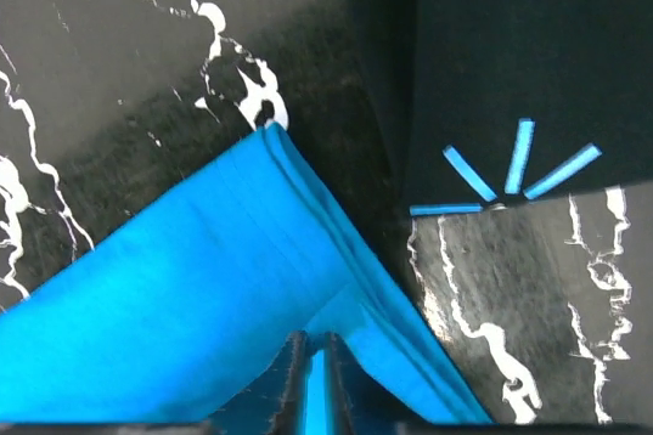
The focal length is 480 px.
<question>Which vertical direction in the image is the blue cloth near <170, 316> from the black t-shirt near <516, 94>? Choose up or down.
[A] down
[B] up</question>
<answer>A</answer>
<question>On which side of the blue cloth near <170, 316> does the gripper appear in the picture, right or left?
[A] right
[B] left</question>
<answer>A</answer>
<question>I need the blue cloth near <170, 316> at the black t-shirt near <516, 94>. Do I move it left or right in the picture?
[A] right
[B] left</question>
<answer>A</answer>
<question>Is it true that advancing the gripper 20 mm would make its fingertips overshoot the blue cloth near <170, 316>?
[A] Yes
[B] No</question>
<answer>B</answer>
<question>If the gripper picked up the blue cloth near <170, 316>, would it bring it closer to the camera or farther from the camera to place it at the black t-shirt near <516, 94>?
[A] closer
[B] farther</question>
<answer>A</answer>
